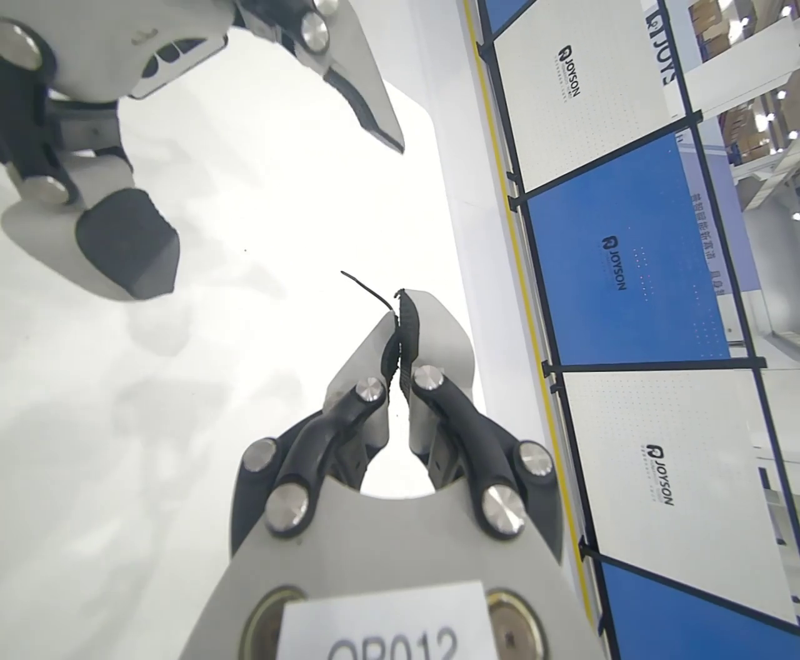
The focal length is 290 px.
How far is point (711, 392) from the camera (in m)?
1.474
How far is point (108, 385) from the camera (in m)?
0.203
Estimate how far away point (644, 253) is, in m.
1.728
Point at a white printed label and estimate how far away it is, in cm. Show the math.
Location: (382, 625)
Edges: (281, 620), (489, 620)
Apparent size = 489 − 281 = 208 px
True size ≈ 3.2 cm
Distance from the camera = focal length × true size / apparent size = 290 × 3.2 / 208 = 4.5 cm
